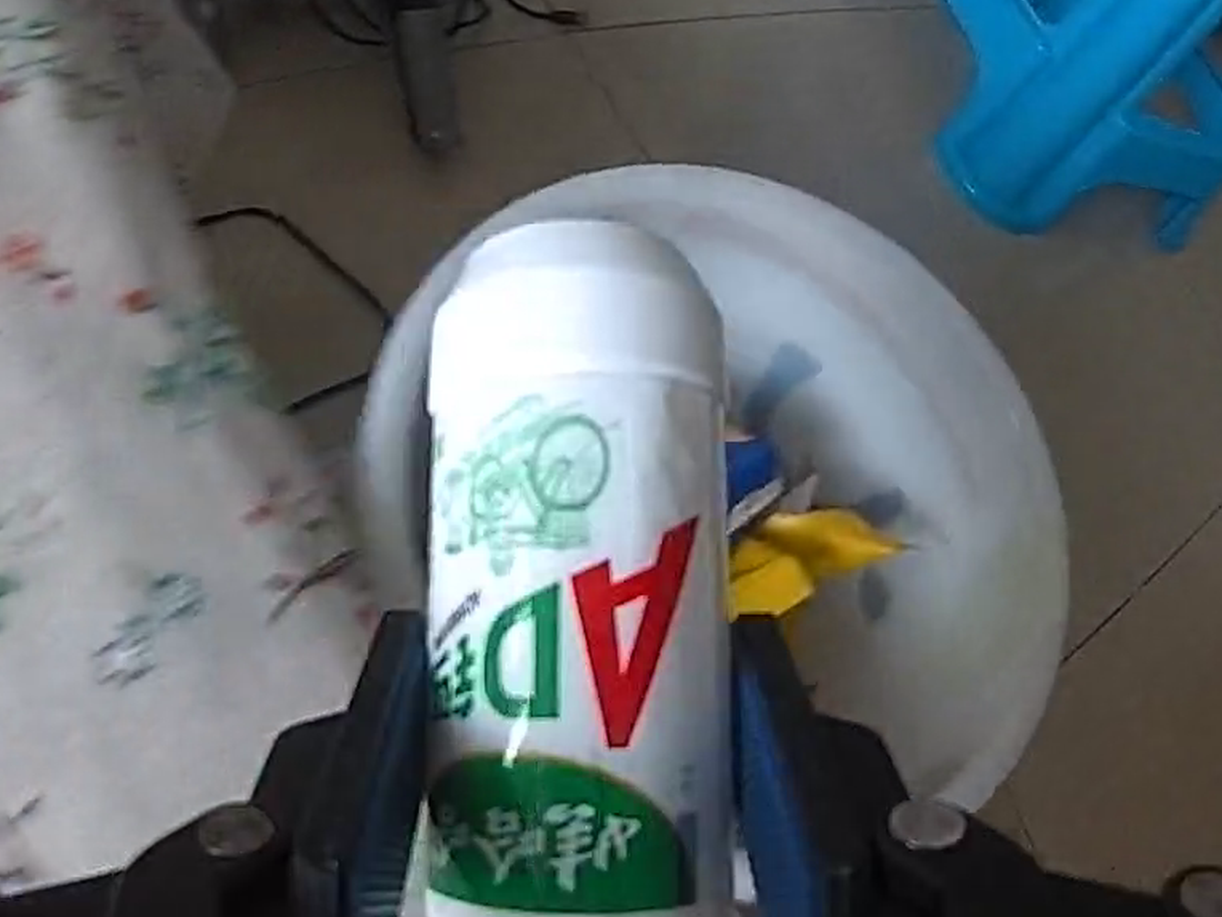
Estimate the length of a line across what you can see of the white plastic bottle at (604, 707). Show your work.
True size: about 3.2 cm
Endpoints: (434, 707), (728, 707)
Size in the image = 728 - 434 = 294 px
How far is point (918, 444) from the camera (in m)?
0.294
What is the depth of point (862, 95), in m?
0.829
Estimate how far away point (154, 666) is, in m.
0.154
